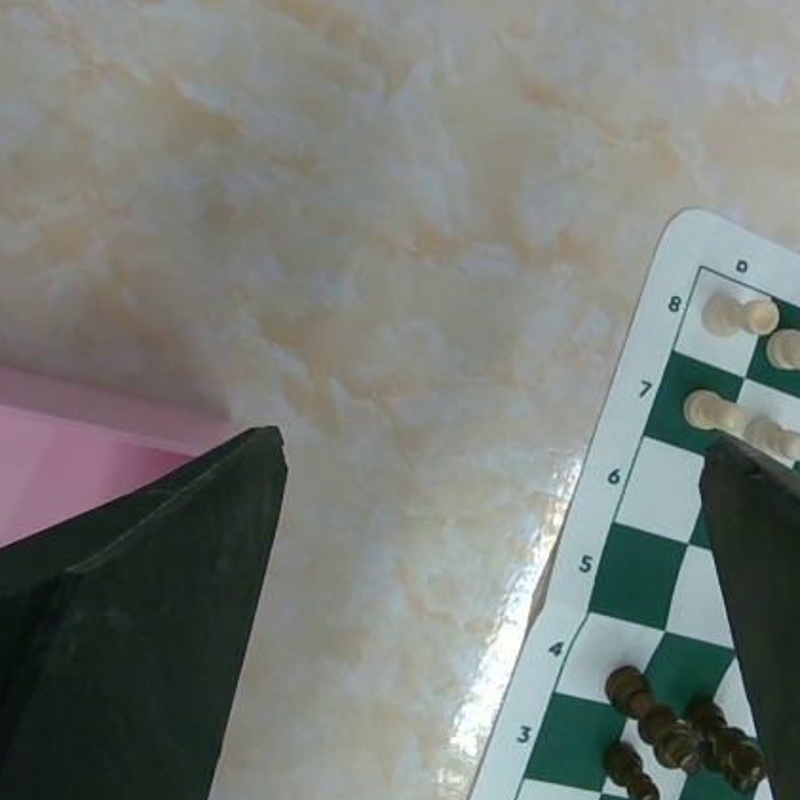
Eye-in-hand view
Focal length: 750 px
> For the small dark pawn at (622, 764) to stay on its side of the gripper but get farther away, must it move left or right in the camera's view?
Right.
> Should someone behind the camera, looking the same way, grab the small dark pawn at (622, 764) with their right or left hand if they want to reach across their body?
Left.
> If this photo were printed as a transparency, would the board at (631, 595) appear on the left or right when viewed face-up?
Right.
